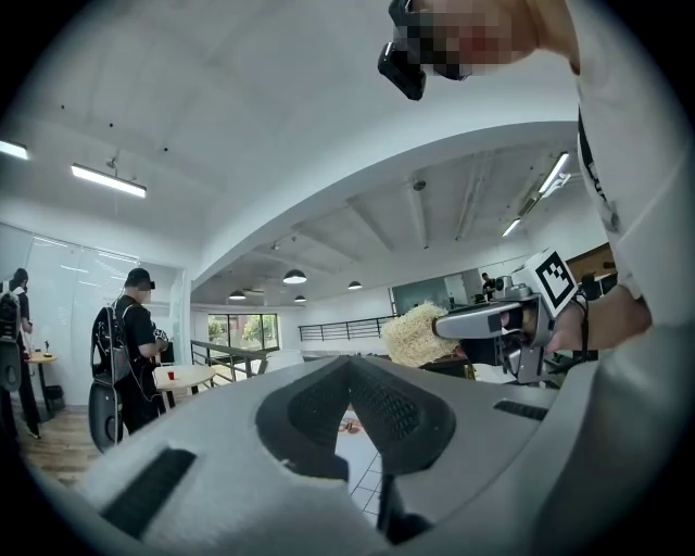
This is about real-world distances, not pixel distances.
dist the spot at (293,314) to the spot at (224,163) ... 6.93m
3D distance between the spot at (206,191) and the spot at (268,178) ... 1.87m
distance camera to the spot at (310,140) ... 1.41m
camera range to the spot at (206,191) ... 2.26m
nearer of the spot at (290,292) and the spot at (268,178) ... the spot at (268,178)
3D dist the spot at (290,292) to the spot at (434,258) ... 6.26m
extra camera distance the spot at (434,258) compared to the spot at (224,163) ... 4.11m
